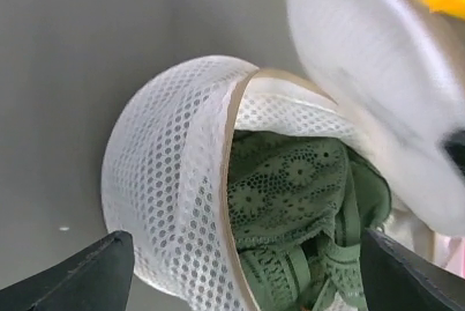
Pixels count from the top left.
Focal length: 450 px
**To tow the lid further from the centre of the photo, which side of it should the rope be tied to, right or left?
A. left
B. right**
B

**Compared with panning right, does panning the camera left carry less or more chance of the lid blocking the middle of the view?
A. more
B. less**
B

